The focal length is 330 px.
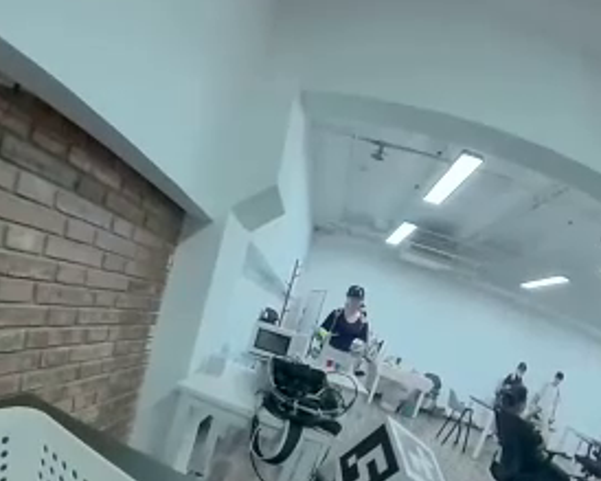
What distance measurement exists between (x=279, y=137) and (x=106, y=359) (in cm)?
115.2

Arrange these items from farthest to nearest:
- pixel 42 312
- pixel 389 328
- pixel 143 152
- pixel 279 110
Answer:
1. pixel 389 328
2. pixel 279 110
3. pixel 143 152
4. pixel 42 312

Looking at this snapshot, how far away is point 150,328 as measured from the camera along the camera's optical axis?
4.048 ft

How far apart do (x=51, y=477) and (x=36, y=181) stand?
640mm

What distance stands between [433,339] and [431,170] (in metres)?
3.29

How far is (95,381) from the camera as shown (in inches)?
34.30

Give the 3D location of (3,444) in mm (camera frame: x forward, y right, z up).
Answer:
(179, -263, -180)

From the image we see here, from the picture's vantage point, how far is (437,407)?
5.54 meters

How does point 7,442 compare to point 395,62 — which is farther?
point 395,62

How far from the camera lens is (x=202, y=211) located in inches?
51.03

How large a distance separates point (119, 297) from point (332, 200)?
4.98 meters

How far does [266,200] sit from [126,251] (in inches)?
28.15

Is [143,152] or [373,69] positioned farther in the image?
[373,69]

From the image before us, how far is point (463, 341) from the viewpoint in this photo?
19.870 ft

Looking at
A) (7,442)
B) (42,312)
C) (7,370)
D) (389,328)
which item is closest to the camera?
(7,442)

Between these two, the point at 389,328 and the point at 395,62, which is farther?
the point at 389,328

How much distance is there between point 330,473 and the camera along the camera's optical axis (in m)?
0.25

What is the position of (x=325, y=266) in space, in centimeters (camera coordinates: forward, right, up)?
(628.7, 46.0, -46.7)

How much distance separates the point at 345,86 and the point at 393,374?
5.10 m

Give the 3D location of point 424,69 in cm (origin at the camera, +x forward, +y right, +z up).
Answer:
(163.7, 60.9, 80.6)

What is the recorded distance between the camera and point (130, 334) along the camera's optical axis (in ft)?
3.54

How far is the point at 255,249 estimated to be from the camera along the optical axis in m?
2.22

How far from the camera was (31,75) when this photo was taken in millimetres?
448
